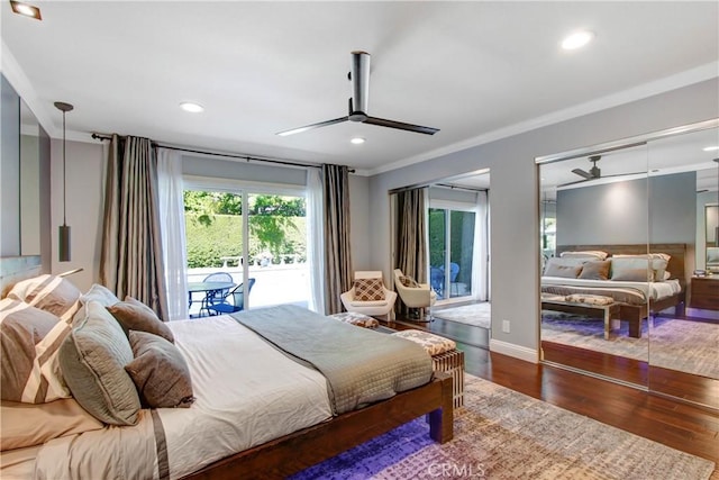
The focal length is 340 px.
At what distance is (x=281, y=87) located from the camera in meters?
2.66

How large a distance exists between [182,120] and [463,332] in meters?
4.33

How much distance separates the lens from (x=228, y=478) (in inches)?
56.0

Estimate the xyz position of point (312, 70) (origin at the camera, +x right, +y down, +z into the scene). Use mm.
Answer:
(-333, -1211, 2400)

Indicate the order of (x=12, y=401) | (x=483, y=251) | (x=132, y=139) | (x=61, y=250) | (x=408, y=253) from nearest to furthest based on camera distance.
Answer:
(x=12, y=401)
(x=61, y=250)
(x=132, y=139)
(x=408, y=253)
(x=483, y=251)

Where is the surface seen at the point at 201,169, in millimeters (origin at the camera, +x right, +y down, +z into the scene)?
(-2065, -926, 4398)

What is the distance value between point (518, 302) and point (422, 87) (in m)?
2.45

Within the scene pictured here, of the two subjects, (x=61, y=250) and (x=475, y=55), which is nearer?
(x=475, y=55)

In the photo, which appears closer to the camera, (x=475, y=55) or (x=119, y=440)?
(x=119, y=440)

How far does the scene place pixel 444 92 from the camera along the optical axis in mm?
2801

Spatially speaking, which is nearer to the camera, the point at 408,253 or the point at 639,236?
the point at 639,236

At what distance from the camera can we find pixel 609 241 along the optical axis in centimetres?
334

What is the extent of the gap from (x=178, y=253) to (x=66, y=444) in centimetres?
312

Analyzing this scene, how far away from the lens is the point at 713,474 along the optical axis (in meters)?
1.83

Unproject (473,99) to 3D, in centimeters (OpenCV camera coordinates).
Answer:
(100, -123, 294)

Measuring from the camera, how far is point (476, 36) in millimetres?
2029

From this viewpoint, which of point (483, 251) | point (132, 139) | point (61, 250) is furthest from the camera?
point (483, 251)

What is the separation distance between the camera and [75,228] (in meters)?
3.64

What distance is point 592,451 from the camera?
79.9 inches

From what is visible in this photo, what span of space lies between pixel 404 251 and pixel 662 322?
3306 millimetres

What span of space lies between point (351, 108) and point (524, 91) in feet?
4.98

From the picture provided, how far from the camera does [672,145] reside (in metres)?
2.74

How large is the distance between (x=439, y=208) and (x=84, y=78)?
5385 mm
